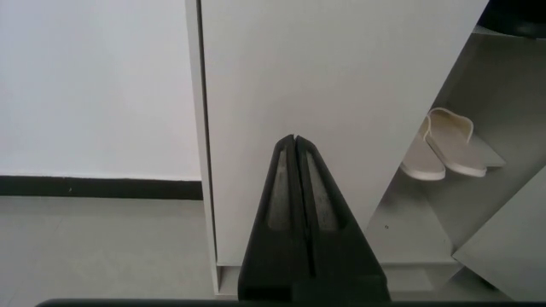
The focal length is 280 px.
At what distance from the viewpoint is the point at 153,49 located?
0.534 meters

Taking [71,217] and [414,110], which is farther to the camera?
[71,217]

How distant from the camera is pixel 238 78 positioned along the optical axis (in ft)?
0.861

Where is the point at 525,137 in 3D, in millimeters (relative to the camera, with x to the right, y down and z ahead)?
(422, -32, 459)

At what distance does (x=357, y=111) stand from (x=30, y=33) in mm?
598

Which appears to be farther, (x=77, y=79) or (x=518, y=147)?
(x=77, y=79)

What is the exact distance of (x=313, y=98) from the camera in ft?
0.941

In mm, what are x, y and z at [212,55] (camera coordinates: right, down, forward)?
(-52, -89, 245)

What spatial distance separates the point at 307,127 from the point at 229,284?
471 mm

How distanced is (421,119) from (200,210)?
2.031 ft

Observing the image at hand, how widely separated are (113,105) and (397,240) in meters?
0.691

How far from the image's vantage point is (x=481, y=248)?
53.2cm

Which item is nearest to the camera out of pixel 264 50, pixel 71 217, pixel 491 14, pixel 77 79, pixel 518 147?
pixel 264 50

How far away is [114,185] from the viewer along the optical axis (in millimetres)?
741

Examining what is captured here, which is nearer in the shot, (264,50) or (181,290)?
(264,50)

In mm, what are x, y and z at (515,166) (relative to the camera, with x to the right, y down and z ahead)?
(417, 17, 473)

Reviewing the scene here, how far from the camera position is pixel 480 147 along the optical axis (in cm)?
52.0

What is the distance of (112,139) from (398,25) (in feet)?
2.120

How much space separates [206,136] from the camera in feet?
0.998

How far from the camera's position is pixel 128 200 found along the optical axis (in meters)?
0.775

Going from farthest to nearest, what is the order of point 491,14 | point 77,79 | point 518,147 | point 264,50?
point 77,79
point 518,147
point 491,14
point 264,50

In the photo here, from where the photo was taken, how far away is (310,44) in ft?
0.821

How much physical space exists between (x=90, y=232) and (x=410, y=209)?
2.618ft
